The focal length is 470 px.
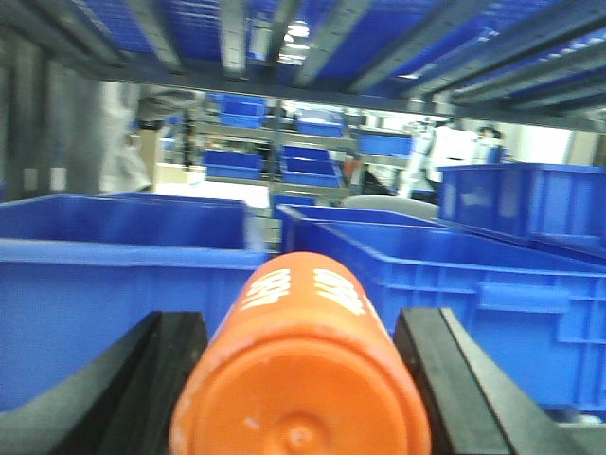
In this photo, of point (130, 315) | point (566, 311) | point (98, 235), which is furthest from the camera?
point (98, 235)

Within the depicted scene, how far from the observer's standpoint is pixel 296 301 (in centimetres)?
10.2

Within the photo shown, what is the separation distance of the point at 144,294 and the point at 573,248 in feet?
2.44

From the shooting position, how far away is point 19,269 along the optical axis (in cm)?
41.3

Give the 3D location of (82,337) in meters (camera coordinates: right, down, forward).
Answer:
(-0.195, 0.121, 0.439)

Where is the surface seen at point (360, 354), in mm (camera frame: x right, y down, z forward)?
(12, 26, 83)

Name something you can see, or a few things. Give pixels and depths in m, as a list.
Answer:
- capacitor (300, 416): 0.082 m
- blue bins (124, 302): 0.426 m

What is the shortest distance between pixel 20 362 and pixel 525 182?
92.5 cm

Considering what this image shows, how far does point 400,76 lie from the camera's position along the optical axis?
3.874ft

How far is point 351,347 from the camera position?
0.08 m

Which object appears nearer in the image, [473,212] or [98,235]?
[98,235]

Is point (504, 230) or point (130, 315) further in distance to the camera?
point (504, 230)

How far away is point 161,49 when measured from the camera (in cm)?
99.3

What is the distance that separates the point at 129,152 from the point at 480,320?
1378 mm

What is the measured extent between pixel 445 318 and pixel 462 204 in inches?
47.50

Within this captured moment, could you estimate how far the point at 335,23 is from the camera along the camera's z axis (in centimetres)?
75.1

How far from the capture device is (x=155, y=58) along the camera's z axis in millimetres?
1157

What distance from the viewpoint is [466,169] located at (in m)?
1.22
